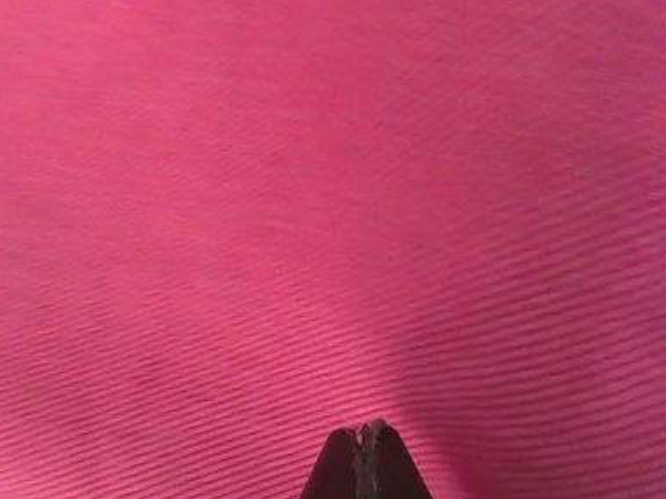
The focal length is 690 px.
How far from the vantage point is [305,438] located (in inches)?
4.94

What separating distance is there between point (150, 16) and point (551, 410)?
105 mm

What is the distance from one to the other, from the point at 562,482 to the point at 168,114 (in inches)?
3.88

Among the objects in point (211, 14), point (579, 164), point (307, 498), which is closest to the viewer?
point (307, 498)

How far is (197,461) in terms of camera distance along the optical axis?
0.132m

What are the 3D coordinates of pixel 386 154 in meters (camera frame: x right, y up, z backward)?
(0.010, 0.017, -0.124)

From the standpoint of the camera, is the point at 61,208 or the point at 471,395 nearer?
the point at 471,395

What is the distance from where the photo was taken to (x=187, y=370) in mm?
135

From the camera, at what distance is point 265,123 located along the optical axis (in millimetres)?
132

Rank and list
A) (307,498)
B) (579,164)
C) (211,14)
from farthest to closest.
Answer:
(211,14) → (579,164) → (307,498)

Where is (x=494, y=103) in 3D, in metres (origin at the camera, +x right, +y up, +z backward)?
(0.028, 0.025, -0.117)

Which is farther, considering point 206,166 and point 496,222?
point 206,166

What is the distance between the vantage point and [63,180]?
0.475 ft

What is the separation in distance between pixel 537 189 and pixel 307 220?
1.67 inches

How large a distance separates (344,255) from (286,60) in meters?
0.039

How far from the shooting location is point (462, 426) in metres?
0.114

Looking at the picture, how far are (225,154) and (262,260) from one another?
0.022 m

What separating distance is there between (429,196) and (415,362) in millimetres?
29

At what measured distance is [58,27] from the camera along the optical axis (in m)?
0.140

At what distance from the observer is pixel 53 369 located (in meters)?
0.145

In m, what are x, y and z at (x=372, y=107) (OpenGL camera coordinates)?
(0.007, 0.026, -0.125)

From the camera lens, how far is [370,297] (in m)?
0.123
